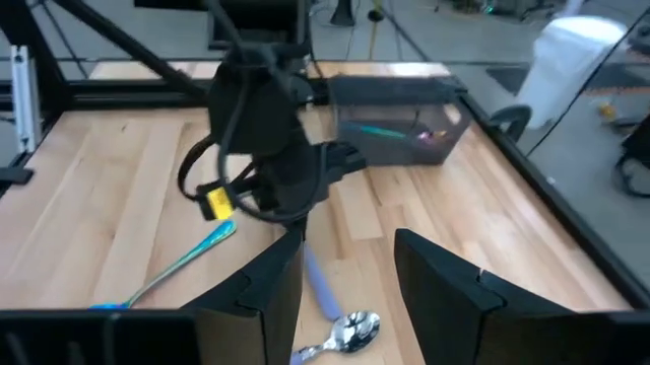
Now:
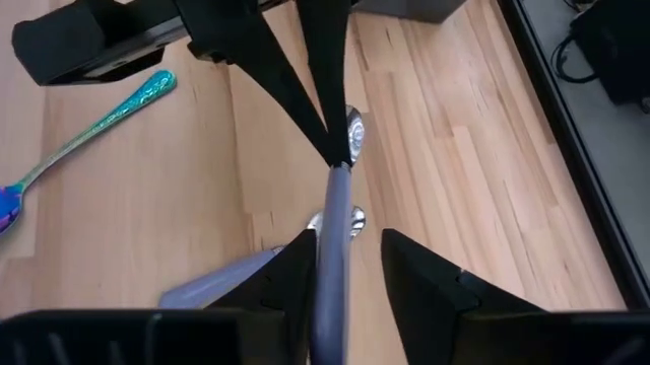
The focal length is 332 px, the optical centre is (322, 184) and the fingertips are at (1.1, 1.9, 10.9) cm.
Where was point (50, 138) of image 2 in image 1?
[151, 270]
